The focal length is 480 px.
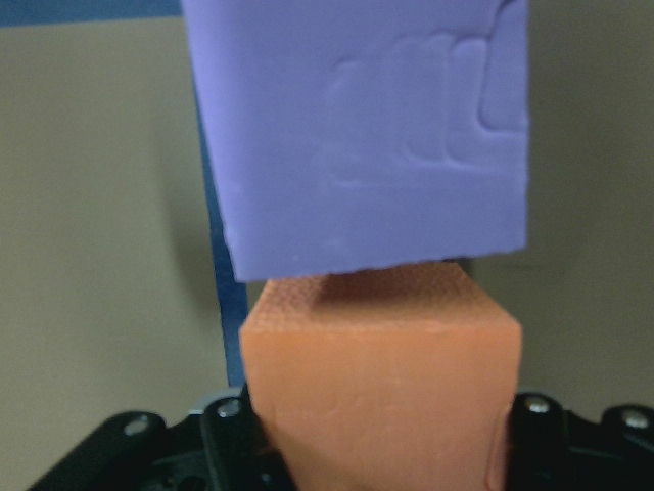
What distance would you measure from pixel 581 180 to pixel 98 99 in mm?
152

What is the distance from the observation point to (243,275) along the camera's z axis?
9.3cm

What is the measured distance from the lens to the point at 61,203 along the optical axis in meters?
0.154

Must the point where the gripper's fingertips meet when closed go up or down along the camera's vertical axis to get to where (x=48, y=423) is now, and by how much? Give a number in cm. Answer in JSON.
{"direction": "down", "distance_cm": 2.8}

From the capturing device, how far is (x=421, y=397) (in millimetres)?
104

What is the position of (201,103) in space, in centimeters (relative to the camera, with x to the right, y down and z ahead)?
(-2.5, -2.6, 8.8)

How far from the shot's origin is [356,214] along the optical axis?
0.291 feet

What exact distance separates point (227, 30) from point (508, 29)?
0.156 ft

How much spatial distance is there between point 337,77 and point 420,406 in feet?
0.231

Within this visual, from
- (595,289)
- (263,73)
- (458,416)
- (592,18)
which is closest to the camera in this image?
(263,73)

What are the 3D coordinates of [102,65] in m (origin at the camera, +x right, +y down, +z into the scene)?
(-0.070, -0.054, 0.143)

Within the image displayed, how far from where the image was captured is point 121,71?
0.144 m

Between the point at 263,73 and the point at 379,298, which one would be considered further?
the point at 379,298

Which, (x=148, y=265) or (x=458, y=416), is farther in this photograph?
(x=148, y=265)

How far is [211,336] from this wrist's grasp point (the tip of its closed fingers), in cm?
5.5

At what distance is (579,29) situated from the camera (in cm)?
13.8

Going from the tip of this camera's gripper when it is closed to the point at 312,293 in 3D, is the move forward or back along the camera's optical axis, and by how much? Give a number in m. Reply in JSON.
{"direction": "back", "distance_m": 0.038}

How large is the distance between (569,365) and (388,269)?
7.8 centimetres

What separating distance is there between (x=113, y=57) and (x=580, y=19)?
0.451ft

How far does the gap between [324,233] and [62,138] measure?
0.351 feet

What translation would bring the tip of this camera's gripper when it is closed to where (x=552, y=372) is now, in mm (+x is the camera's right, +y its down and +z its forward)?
(64, 6, 7)

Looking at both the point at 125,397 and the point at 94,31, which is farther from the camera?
the point at 125,397

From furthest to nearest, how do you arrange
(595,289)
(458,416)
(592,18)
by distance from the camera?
(595,289) > (592,18) > (458,416)

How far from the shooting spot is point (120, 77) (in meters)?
0.144

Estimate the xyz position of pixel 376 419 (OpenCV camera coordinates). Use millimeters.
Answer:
(9, 39, 106)

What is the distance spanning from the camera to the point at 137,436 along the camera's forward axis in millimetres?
98

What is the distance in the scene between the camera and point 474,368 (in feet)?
0.334
